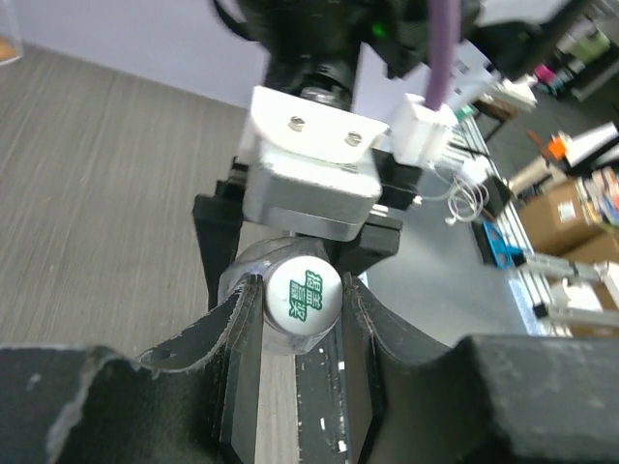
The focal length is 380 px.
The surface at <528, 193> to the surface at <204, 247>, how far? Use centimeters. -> Approximately 288.6 cm.
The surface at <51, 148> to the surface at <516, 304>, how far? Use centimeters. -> Approximately 81.3 cm.
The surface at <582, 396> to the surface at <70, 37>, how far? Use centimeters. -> Approximately 77.4 cm.
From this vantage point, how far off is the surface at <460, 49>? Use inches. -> Approximately 16.6 in.
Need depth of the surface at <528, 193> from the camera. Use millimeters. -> Approximately 2604 mm.
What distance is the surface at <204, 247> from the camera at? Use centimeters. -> Approximately 19.5 cm.
